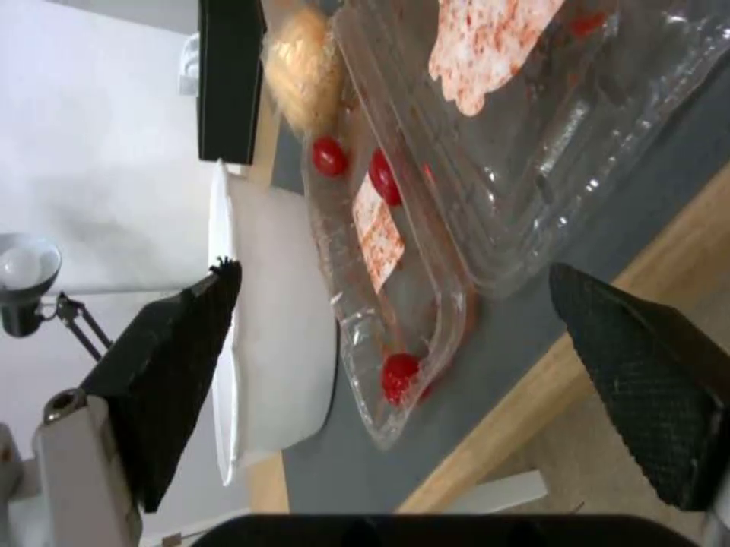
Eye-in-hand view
> camera to pixel x=501, y=172 distance pls
A) 0.398 m
B) 0.604 m
C) 0.173 m
D) 0.263 m
C
> Answer this for the image: pixel x=448, y=372 closer to the camera than pixel x=172, y=505?
A) Yes
B) No
A
> Need to know if pixel x=170, y=311 is further from the camera than pixel x=185, y=134.
A) Yes
B) No
B
